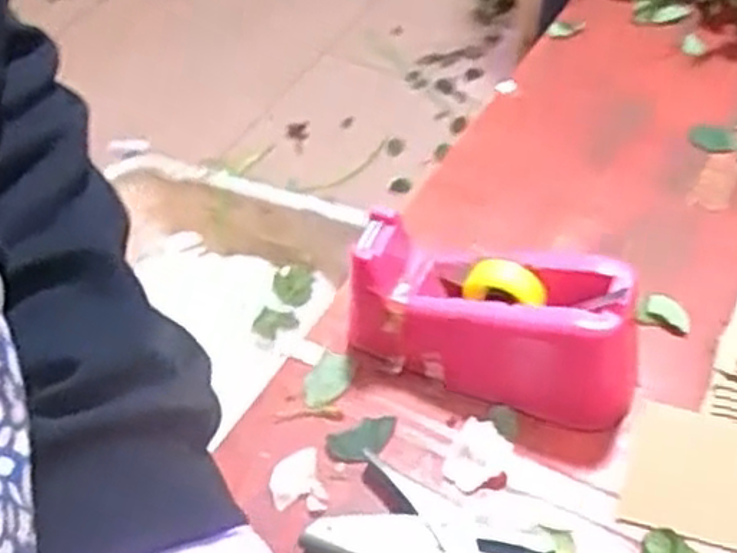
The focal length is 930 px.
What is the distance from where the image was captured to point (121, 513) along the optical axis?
358mm

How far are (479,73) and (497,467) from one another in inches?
59.61

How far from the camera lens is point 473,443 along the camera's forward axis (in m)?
0.615

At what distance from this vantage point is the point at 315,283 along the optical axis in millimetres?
1461

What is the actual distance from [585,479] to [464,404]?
98 mm

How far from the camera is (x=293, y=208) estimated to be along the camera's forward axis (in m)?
1.347

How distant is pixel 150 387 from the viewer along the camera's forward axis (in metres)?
0.378

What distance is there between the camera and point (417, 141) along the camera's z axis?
6.632 feet

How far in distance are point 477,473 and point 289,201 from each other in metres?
0.798

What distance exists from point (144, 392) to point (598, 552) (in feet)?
1.039

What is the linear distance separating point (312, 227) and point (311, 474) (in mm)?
779

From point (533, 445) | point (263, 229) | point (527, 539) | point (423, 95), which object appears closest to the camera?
point (527, 539)

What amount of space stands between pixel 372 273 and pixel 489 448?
14.1 centimetres

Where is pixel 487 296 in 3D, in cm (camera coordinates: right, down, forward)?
(7.7, 1.3, 58.9)

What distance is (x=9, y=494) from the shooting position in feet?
1.050

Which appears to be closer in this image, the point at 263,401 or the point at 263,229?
the point at 263,401

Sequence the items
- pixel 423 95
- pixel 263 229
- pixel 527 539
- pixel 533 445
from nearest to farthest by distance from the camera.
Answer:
pixel 527 539, pixel 533 445, pixel 263 229, pixel 423 95

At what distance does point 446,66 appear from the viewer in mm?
2051

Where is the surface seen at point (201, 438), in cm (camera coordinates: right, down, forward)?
(-6.6, 6.6, 38.5)

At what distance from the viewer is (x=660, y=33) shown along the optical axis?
0.889 m

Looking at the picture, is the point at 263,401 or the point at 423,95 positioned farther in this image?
the point at 423,95

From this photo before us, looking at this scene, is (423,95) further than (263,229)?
Yes

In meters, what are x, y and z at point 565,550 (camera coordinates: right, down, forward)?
(0.121, 0.169, 0.551)
